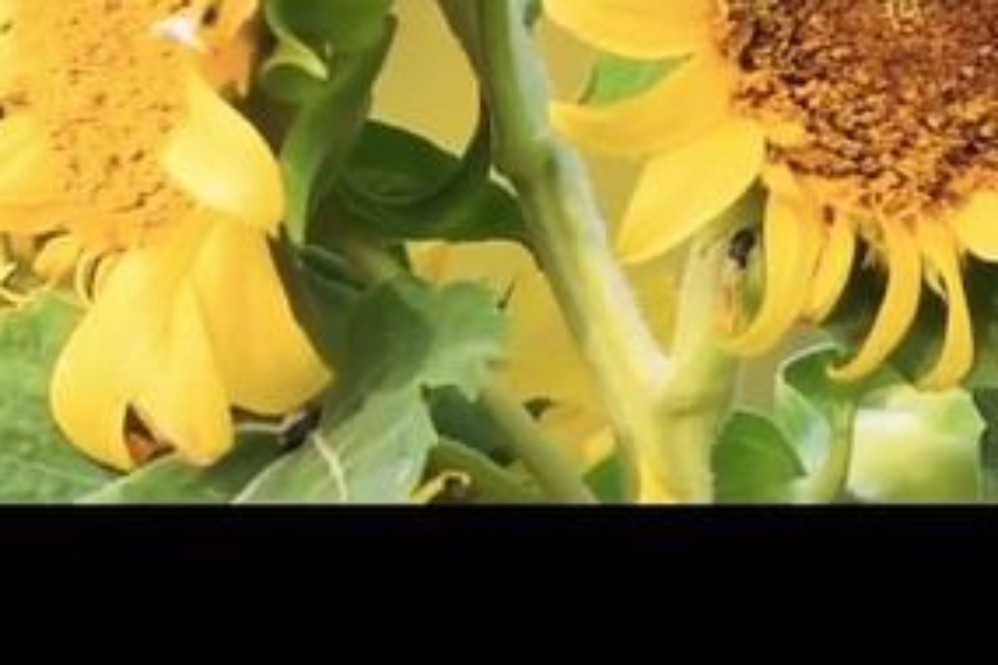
Query: Looking at this photo, what's the depth of the flower stem at (569, 229)? Report lengths in cm. Number only.
Result: 92.8
Query: What depth does the camera see the green leaf at (355, 407) at? Report lengths in cm. Number only.
Result: 91.1
